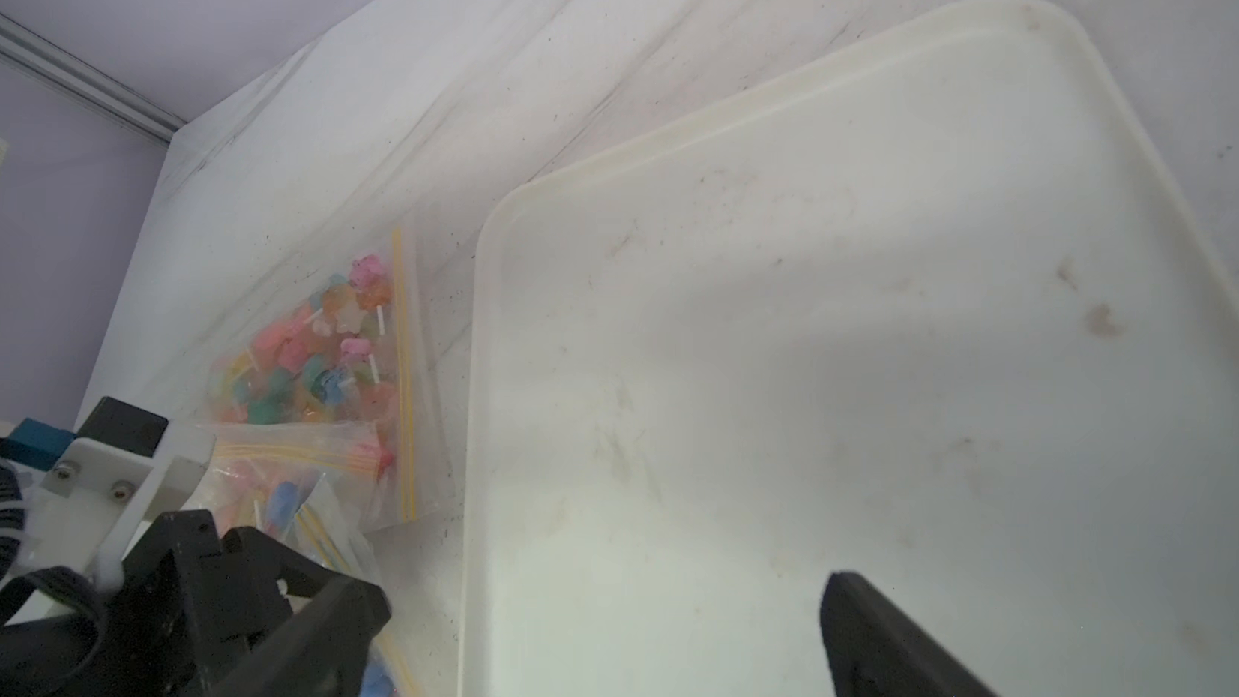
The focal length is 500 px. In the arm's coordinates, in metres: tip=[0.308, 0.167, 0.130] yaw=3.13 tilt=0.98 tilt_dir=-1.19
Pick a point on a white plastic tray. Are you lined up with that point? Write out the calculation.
White plastic tray: pixel (864, 328)
Spot straight below the gripper: (740, 580)
Error right in the picture ~ 0.056 m
Error up in the picture ~ 0.082 m
Picture right, in the arm's axes = (cos(yaw), sin(yaw)) = (cos(3.13), sin(3.13)) = (-1.000, 0.012)
Picture up, in the arm's axes = (-sin(yaw), cos(yaw)) = (-0.012, -1.000)
Move = error right * picture right + error up * picture up = 0.056 * (-1.000, 0.012) + 0.082 * (-0.012, -1.000) = (-0.057, -0.081) m
New position = tip + move = (0.308, 0.167) + (-0.057, -0.081) = (0.251, 0.086) m
Distance to move = sqrt((-0.057)**2 + (-0.081)**2) = 0.099 m
Lined up (within 0.02 m)? 0.099 >= 0.02, so no
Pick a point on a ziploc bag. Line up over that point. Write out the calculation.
Ziploc bag: pixel (335, 365)
Spot straight below the gripper: (740, 580)
Error right in the picture ~ -0.237 m
Error up in the picture ~ 0.109 m
Picture right, in the arm's axes = (cos(yaw), sin(yaw)) = (cos(3.13), sin(3.13)) = (-1.000, 0.012)
Picture up, in the arm's axes = (-sin(yaw), cos(yaw)) = (-0.012, -1.000)
Move = error right * picture right + error up * picture up = -0.237 * (-1.000, 0.012) + 0.109 * (-0.012, -1.000) = (0.236, -0.112) m
New position = tip + move = (0.308, 0.167) + (0.236, -0.112) = (0.544, 0.055) m
Distance to move = sqrt(0.236**2 + (-0.112)**2) = 0.261 m
Lined up to begin with (within 0.02 m)? 0.261 >= 0.02, so no
